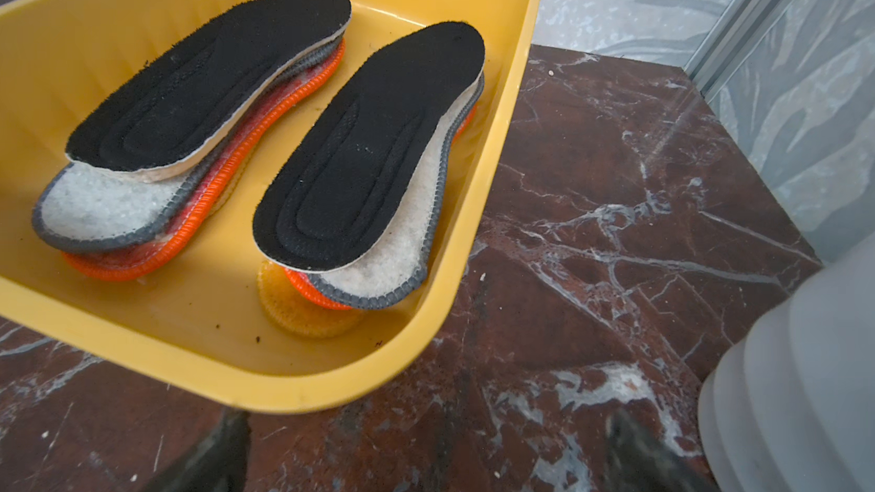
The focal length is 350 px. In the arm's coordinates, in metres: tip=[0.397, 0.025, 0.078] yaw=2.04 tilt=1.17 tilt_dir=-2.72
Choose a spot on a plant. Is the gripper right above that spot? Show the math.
Plant: at (831, 372)
Spot straight below the gripper: (406, 469)
Offset right in the picture ≈ 0.125 m
Offset up in the picture ≈ 0.016 m
Picture right, in the arm's axes = (cos(yaw), sin(yaw)) = (cos(2.04), sin(2.04)) = (-0.452, 0.892)
Picture up, in the arm's axes = (-sin(yaw), cos(yaw)) = (-0.892, -0.452)
Move = offset right × picture right + offset up × picture up = 0.125 × (-0.452, 0.892) + 0.016 × (-0.892, -0.452) = (-0.071, 0.104) m
Goal = tip + move = (0.397, 0.025) + (-0.071, 0.104) = (0.326, 0.129) m
Length of the move = √((-0.071)² + 0.104²) = 0.126 m
Lined up (within 0.02 m)? 0.126 ≥ 0.02, so no
